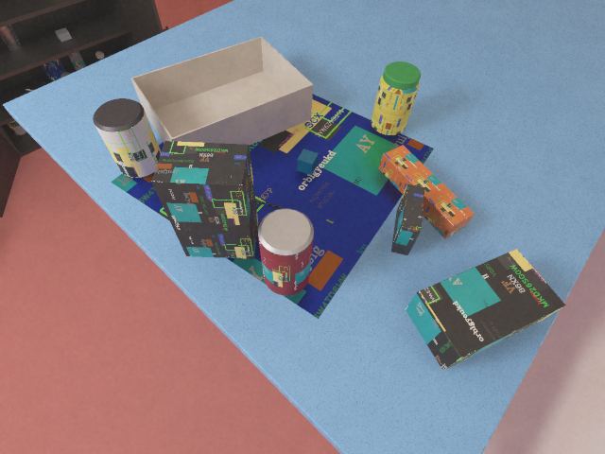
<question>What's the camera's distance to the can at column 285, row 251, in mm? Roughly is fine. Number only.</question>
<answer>419</answer>
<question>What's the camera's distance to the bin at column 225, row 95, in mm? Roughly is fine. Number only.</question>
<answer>754</answer>
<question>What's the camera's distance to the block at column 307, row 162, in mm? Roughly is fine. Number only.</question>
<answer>624</answer>
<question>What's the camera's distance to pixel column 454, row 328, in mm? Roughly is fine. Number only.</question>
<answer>437</answer>
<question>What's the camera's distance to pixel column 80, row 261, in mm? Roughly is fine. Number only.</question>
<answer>1500</answer>
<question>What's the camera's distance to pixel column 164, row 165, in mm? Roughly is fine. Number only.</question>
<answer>420</answer>
